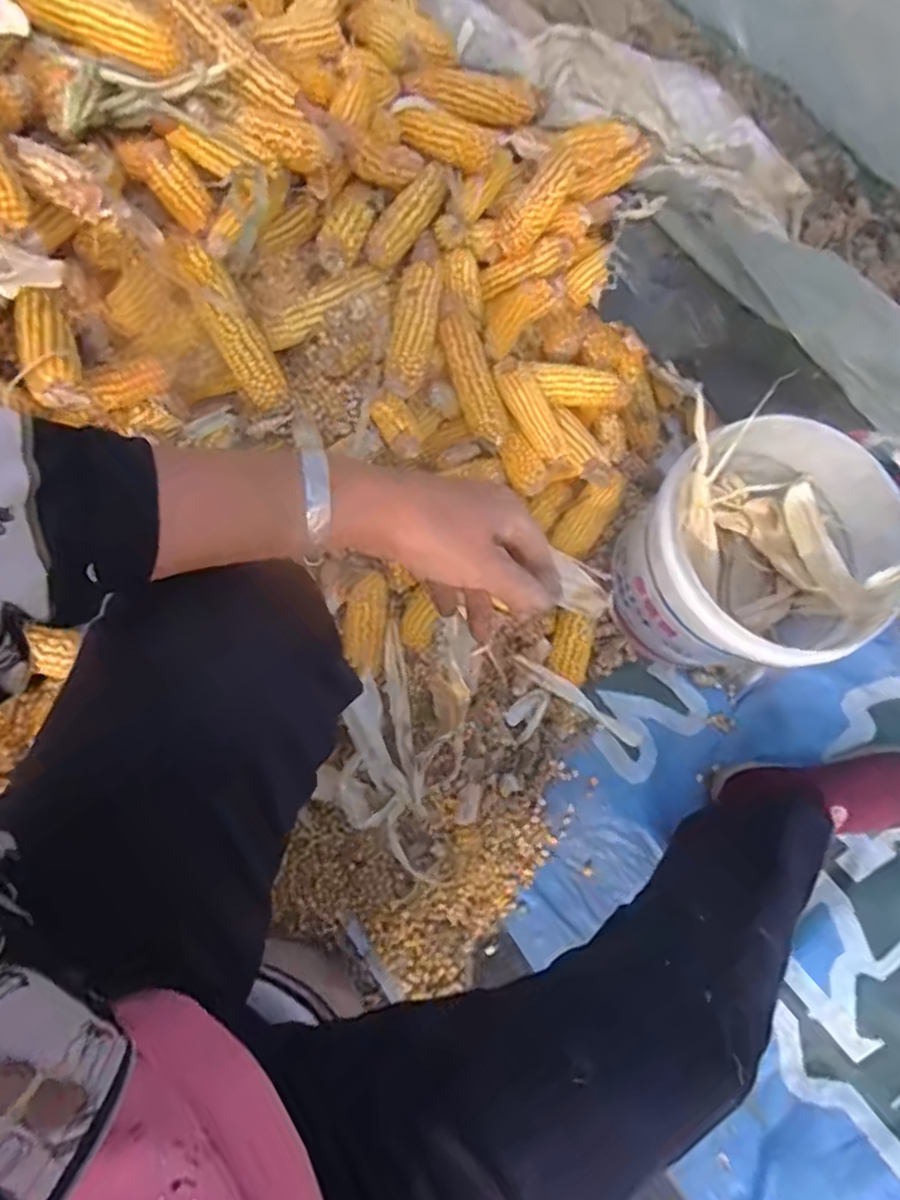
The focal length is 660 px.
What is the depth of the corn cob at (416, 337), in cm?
78.9
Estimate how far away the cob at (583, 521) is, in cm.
89.0
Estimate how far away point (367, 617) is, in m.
0.80
